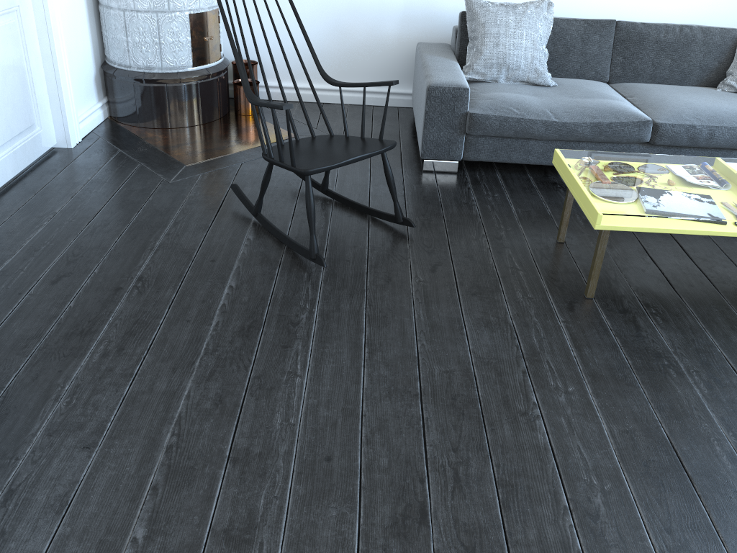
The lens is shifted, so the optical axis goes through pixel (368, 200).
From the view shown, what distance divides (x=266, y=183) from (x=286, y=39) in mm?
1846

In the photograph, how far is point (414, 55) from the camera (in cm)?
429

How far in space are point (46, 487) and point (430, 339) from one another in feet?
3.88

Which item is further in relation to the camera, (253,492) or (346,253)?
(346,253)

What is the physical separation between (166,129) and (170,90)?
0.24 m

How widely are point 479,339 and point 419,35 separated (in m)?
2.61

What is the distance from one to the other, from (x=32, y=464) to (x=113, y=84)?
2.64 metres

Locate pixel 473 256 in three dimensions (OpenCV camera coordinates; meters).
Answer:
(0.44, 0.23, 2.64)

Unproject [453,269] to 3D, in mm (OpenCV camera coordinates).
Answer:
(345, 278, 2566)

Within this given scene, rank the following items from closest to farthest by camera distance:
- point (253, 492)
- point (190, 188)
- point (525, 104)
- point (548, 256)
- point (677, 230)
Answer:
point (253, 492) < point (677, 230) < point (548, 256) < point (190, 188) < point (525, 104)

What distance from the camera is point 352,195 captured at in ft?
10.2

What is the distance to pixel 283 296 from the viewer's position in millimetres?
2321

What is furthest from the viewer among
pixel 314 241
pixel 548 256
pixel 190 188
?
pixel 190 188

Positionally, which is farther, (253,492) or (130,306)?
(130,306)

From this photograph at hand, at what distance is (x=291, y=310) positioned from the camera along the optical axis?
225 centimetres

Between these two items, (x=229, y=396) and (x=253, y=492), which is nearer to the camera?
(x=253, y=492)

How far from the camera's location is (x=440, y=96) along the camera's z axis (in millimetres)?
3217

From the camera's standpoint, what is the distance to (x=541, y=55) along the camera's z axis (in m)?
3.60

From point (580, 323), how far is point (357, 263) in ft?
2.86

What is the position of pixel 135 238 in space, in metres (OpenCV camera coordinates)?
(-0.97, 0.16, 2.64)

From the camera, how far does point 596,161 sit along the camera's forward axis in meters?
11.7

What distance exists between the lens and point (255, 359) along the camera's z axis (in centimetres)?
203

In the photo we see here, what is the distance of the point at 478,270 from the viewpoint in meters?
2.55
